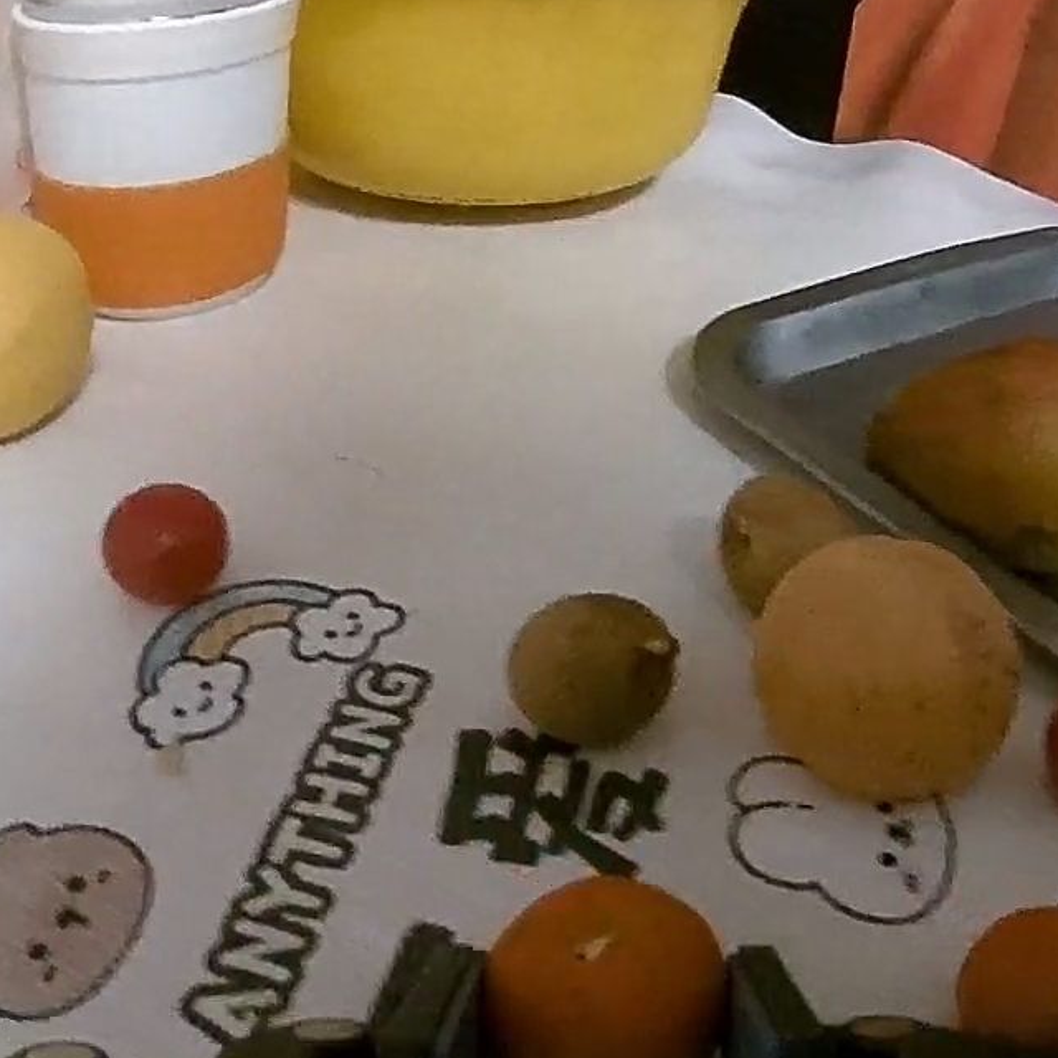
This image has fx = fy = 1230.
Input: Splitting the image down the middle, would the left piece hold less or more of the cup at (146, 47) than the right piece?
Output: more
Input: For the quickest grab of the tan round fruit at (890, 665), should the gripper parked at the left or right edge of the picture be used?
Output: right
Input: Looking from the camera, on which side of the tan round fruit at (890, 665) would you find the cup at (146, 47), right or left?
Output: left
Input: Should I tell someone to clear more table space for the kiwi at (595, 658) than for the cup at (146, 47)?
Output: no
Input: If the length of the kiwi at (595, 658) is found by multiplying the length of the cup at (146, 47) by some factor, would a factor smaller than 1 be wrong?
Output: no
